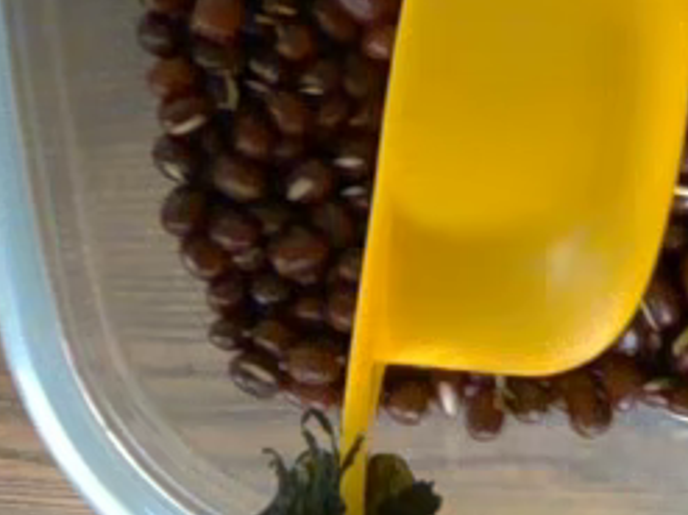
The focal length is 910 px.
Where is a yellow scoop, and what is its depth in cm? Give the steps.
Position in the image: (544, 57)
Edge pixels: (383, 140), (672, 186)
Size in pixels = sqrt((672 - 383)^2 + (186 - 140)^2) = 293 px
Real size: about 3.3 cm
Distance from the camera = focal length * real size / size in pixels = 910 * 3.3 / 293 = 10.2 cm
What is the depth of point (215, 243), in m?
0.135
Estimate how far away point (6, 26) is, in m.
0.104
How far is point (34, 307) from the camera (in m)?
0.107
